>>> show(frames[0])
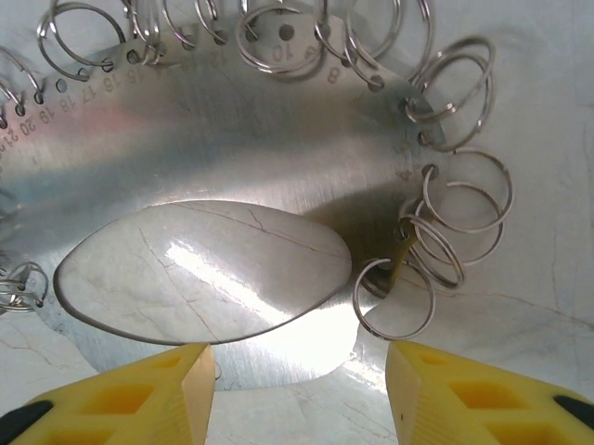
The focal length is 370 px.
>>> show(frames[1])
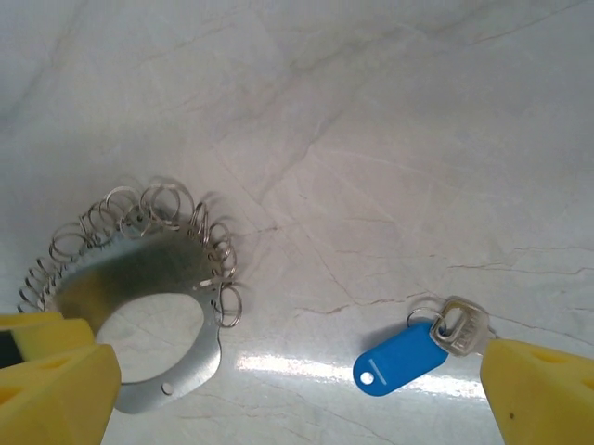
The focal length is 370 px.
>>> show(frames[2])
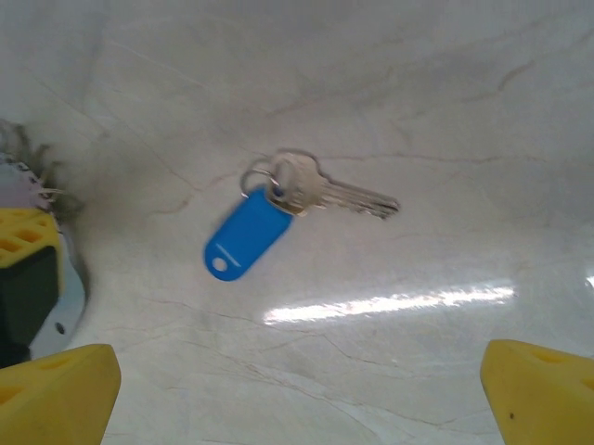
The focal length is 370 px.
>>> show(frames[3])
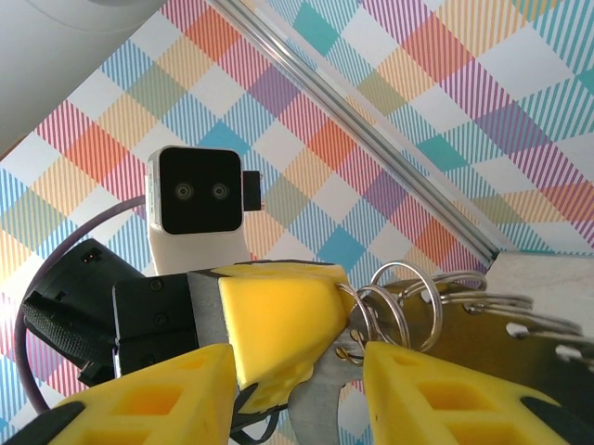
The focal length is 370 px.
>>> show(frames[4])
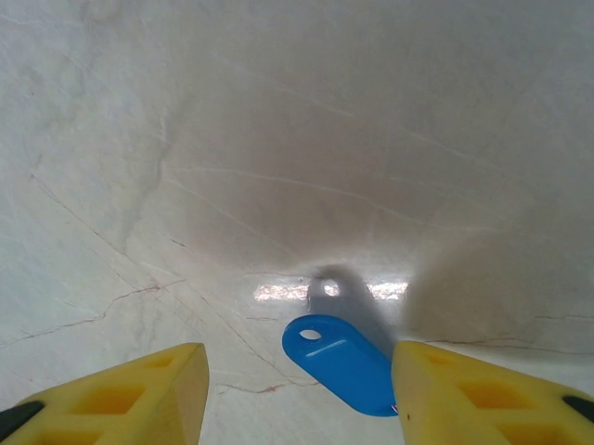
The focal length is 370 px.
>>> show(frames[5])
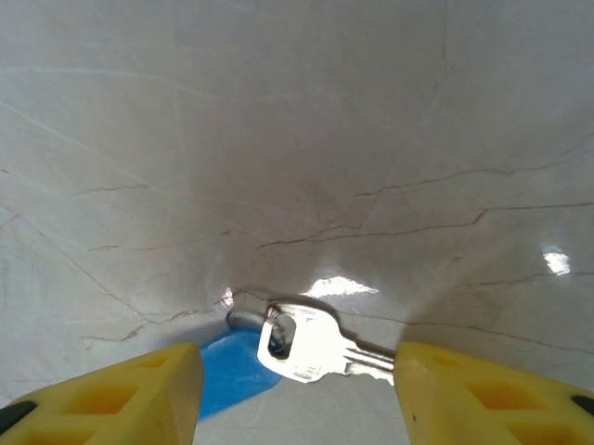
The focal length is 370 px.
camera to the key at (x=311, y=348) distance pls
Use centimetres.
Approx. 9.8 cm
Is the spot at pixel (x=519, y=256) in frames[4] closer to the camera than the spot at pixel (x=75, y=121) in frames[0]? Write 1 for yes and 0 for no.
1
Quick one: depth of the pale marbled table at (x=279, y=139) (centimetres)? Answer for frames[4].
Approx. 8.9 cm
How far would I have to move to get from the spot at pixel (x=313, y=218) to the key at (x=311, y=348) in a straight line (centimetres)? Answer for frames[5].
Approx. 3.8 cm
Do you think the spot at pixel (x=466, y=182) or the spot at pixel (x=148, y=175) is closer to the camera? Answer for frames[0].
The spot at pixel (x=466, y=182)
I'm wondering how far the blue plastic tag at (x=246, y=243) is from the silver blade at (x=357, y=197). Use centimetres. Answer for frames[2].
Approx. 5.1 cm
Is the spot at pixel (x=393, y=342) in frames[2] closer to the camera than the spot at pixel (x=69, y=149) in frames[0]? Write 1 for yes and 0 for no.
0
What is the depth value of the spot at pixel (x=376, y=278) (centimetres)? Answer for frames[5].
Approx. 8.5 cm
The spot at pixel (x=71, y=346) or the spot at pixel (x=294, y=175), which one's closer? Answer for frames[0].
The spot at pixel (x=294, y=175)
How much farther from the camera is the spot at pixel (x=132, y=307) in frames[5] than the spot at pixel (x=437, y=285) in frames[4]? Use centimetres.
2.1 cm
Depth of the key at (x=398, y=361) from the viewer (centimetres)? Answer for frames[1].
Approx. 17.2 cm
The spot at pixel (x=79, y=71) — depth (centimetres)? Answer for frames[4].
Approx. 10.1 cm
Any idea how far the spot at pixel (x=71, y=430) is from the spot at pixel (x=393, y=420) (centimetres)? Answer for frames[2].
Approx. 13.6 cm
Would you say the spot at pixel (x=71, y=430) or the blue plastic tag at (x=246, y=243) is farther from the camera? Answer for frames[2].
The blue plastic tag at (x=246, y=243)
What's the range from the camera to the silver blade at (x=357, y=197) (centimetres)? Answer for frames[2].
Approx. 14.0 cm
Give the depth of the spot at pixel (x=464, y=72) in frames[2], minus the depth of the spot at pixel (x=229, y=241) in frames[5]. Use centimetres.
2.4 cm
